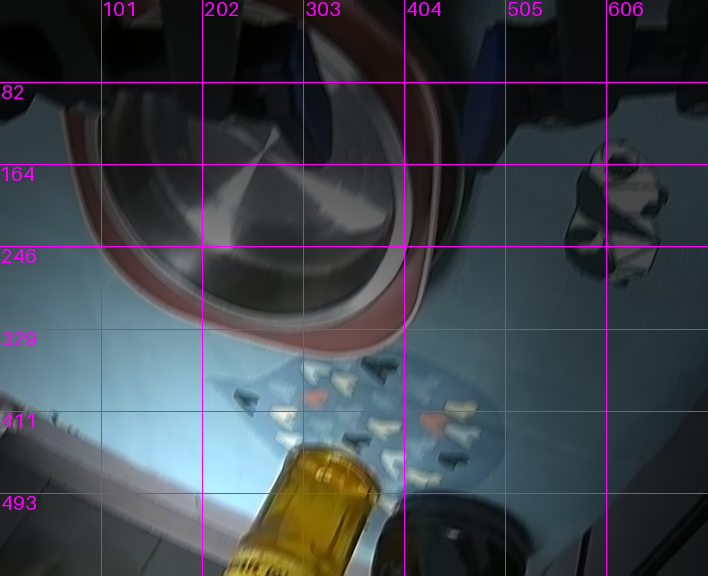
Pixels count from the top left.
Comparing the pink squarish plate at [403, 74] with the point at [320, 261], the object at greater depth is the point at [320, 261].
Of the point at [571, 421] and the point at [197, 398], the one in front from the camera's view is the point at [571, 421].
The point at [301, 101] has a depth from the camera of 4.5 in.
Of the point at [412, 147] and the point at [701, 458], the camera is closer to the point at [412, 147].
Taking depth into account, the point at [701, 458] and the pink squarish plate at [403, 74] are 15.1 in apart.
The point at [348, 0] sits 6.0 in from the camera.
